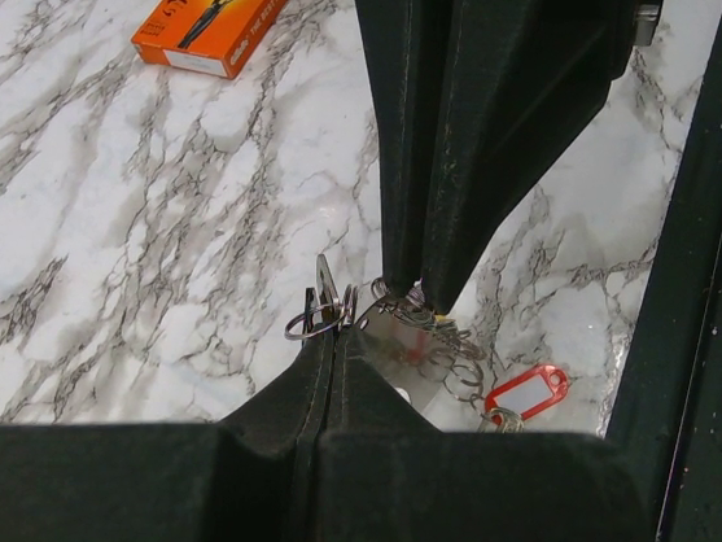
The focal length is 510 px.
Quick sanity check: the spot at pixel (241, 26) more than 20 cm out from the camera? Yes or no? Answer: yes
